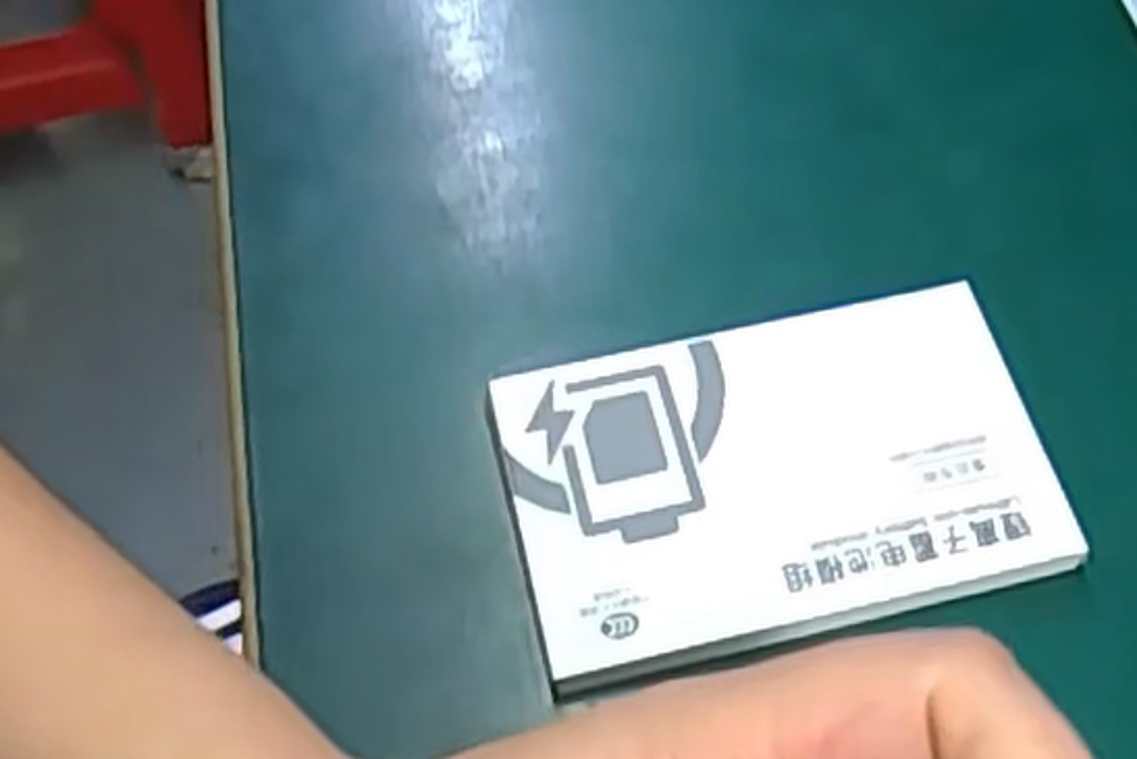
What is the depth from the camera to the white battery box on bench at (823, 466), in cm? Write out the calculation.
Edge pixels: (516, 541), (1029, 415)
True span across the view ≈ 13.6 cm
Apparent span = √((1029 - 516)² + (541 - 415)²) = 528 px
Focal length ≈ 1370 px
Distance = focal length · true span / apparent span = 1370 · 13.6 / 528 = 35.3 cm
